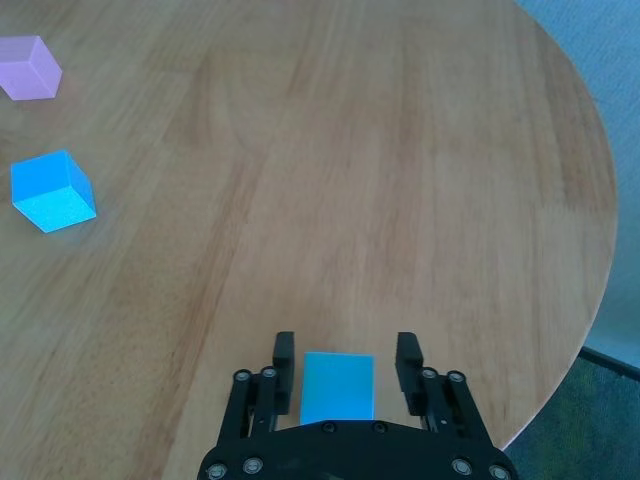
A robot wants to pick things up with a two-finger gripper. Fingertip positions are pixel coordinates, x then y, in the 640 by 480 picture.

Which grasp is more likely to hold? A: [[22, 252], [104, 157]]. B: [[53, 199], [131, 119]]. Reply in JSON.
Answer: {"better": "A", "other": "finger_hits_object"}

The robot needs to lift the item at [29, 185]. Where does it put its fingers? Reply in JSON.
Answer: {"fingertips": [[16, 213], [108, 186]]}

